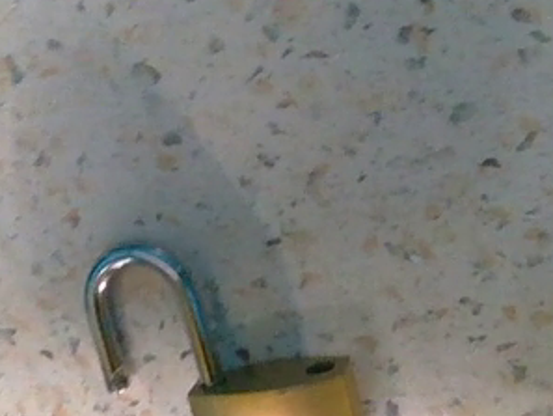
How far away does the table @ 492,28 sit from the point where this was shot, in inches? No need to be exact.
4
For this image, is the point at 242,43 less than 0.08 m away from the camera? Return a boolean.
false
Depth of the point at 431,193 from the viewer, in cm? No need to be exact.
11
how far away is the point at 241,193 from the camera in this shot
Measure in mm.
110
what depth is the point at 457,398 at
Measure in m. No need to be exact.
0.11
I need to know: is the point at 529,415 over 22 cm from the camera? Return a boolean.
false
